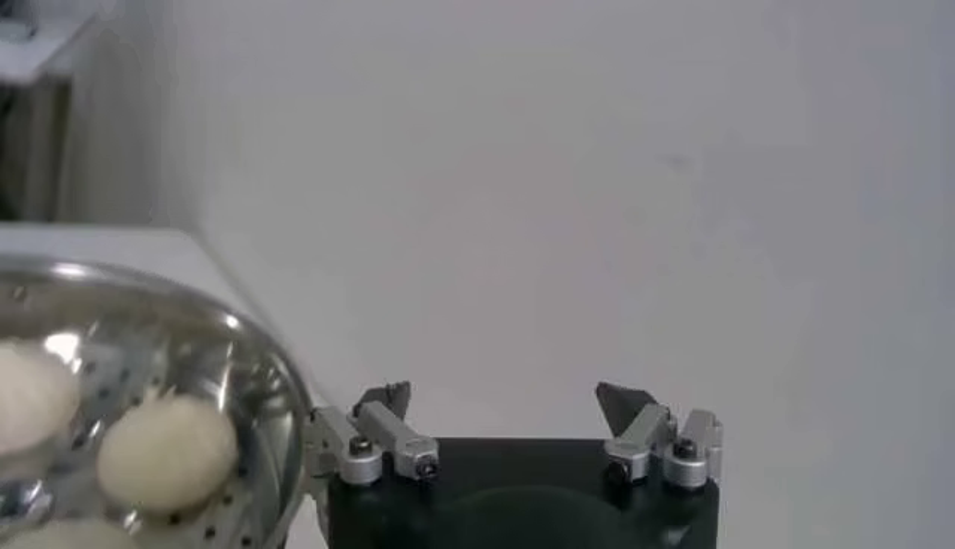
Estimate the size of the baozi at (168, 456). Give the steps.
Actual size ≈ 8.0 cm
Endpoints: (125, 413), (208, 496)
Size in the image = √((208 - 125)² + (496 - 413)²) = 117 px
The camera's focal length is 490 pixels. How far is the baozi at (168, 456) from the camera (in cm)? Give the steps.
Distance from the camera = focal length · actual size / size in the image = 490 · 8.0 / 117 = 33.5 cm
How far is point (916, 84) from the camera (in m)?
0.27
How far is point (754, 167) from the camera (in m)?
0.32
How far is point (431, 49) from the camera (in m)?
0.51
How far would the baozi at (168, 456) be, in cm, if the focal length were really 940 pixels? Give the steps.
Distance from the camera = focal length · actual size / size in the image = 940 · 8.0 / 117 = 64.3 cm
